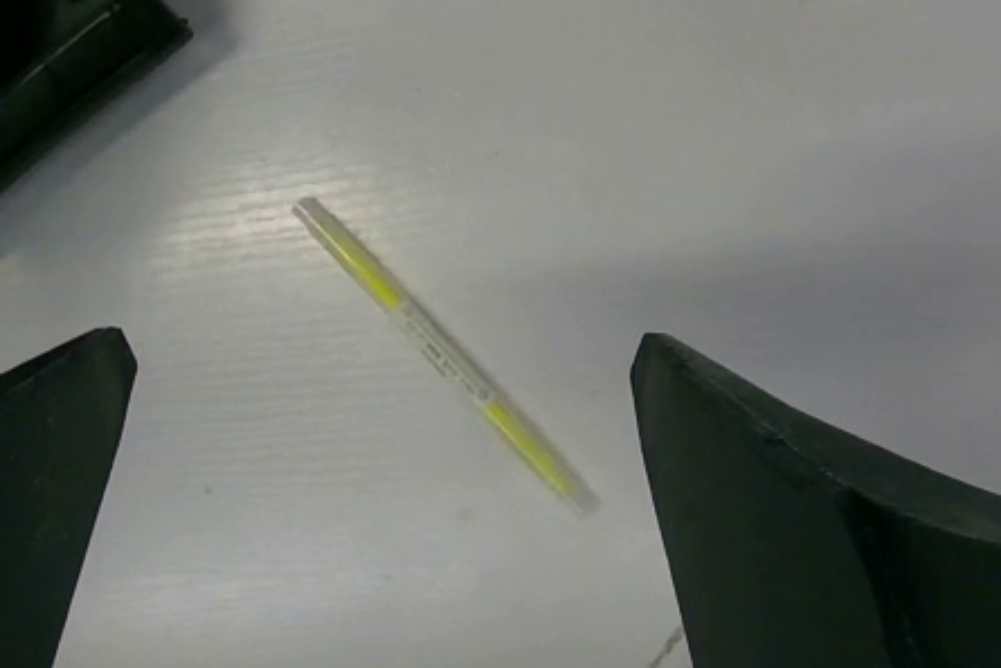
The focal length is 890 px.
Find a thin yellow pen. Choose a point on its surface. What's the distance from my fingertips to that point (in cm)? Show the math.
Where the fingertips would meet: at (376, 352), depth ≈ 14.9 cm
Thin yellow pen: at (439, 347), depth ≈ 31.9 cm
Forward = object depth - fingertip depth = 31.9 - 14.9 = 17.0 cm
Right of the fingertips ≈ 1.6 cm
Down from the fingertips ≈ 2.0 cm
Distance = √(forward² + right² + down²) = √(17.0² + 1.6² + 2.0²) = 17.2 cm
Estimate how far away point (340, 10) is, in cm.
32.5
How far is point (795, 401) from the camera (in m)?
0.307
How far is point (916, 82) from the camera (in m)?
0.297
